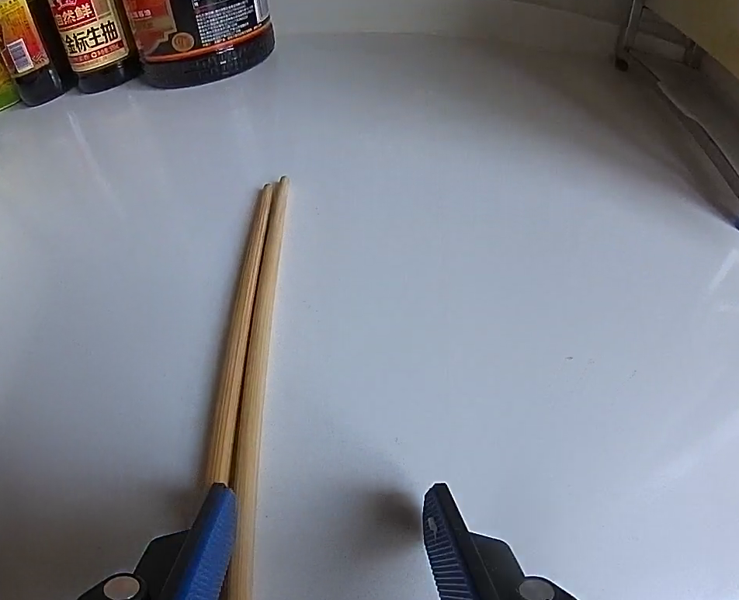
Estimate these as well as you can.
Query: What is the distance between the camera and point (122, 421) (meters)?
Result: Approximately 0.137 m.
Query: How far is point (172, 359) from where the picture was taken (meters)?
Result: Approximately 0.153 m.
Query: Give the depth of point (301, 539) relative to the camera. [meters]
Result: Approximately 0.116 m.
